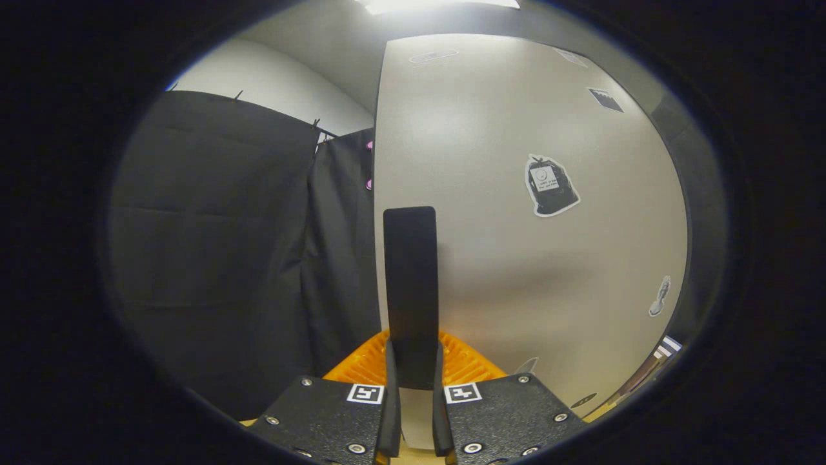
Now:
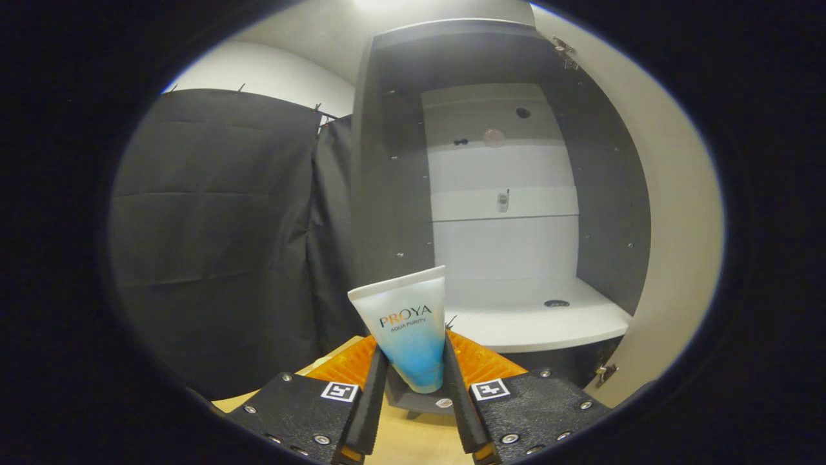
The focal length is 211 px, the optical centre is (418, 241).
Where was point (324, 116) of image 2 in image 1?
[322, 133]
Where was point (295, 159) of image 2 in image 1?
[293, 178]
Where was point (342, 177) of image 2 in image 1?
[339, 201]
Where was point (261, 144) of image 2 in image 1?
[259, 163]
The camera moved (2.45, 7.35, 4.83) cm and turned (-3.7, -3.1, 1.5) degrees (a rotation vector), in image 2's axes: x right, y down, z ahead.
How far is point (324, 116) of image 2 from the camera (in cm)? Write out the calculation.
Same point in image 1: (322, 133)
Lens distortion: too large to triangulate
Depth by eye ≈ 114.1 cm
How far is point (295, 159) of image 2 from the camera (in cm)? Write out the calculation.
Same point in image 1: (293, 178)
Lens distortion: too large to triangulate
Depth by eye ≈ 92.4 cm
